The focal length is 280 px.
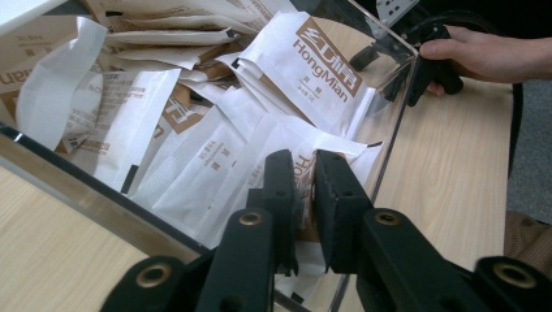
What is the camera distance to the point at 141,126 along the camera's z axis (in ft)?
0.330

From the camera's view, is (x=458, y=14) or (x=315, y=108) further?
(x=458, y=14)

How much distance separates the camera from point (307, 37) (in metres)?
0.137

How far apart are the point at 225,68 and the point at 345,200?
0.090 meters

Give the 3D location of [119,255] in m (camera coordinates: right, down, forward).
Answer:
(-0.164, 0.104, 0.293)

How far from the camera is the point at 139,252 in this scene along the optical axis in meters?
0.293

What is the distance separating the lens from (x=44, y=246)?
30.3 centimetres

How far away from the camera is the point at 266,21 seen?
14.8cm

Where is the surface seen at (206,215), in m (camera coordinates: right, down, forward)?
(-0.026, 0.022, 0.105)

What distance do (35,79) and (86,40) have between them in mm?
20

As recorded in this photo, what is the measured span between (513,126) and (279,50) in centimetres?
44.0

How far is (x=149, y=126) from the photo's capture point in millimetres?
100

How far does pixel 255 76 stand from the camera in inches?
4.78

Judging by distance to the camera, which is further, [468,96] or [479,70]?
[468,96]

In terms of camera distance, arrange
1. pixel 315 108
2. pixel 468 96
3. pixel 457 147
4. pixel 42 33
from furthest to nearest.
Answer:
pixel 468 96 → pixel 457 147 → pixel 315 108 → pixel 42 33

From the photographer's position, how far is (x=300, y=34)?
5.33 inches

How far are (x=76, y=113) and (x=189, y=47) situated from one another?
0.191 ft

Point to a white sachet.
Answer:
[293,137]
